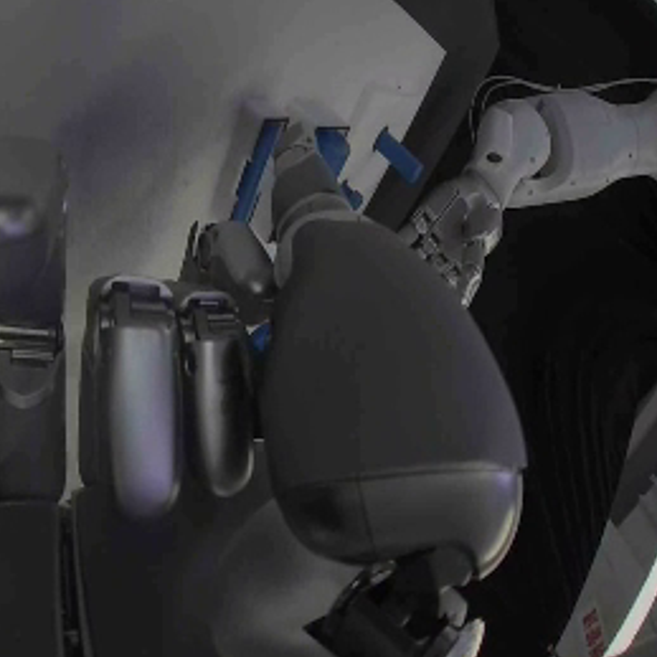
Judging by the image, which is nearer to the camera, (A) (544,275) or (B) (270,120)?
(B) (270,120)

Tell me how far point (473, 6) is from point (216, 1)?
1.215 ft

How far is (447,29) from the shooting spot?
290mm

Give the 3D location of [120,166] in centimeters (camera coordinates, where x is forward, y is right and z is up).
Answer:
(10.5, -7.7, 4.8)

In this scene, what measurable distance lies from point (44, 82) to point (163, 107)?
48mm

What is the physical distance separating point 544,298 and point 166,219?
104.4 cm

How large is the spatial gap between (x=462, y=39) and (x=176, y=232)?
39.5cm

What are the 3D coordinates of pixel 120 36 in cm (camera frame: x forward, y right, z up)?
(7.2, -6.0, 6.9)

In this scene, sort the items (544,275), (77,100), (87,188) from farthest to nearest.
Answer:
1. (544,275)
2. (87,188)
3. (77,100)

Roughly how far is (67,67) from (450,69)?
0.43 metres

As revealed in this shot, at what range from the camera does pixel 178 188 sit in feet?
0.45

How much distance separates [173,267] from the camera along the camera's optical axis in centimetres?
17.6

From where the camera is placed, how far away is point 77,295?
129 mm

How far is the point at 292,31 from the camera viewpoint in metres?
0.13

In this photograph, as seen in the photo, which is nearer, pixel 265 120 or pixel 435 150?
pixel 265 120

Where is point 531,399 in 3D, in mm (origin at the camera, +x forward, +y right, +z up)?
(963, 611, -187)

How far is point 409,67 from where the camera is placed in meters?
0.26

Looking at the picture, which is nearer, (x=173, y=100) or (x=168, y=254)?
(x=173, y=100)

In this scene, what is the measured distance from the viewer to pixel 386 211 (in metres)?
0.54

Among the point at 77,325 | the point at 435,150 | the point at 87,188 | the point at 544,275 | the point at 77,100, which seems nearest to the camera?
the point at 77,100

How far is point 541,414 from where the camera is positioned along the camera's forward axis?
3.157 feet

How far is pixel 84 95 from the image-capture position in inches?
2.96

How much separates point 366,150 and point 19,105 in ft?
0.91
